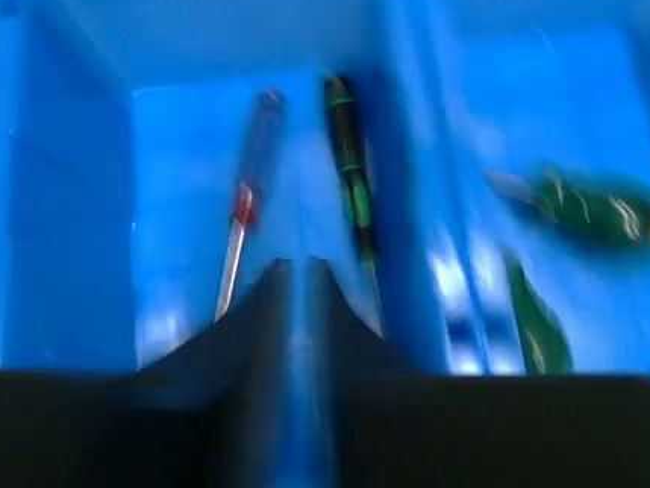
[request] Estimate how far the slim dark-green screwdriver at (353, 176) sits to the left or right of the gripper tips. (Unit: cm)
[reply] 2.0 cm to the right
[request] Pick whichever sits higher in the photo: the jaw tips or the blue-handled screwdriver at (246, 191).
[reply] The blue-handled screwdriver at (246, 191)
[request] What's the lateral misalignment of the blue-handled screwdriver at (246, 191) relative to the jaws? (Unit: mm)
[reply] 34 mm to the left
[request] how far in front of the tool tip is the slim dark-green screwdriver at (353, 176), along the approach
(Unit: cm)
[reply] Around 11.9 cm
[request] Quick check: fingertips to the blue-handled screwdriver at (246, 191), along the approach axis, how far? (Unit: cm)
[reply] Around 11.5 cm
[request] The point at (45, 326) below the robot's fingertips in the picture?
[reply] Yes
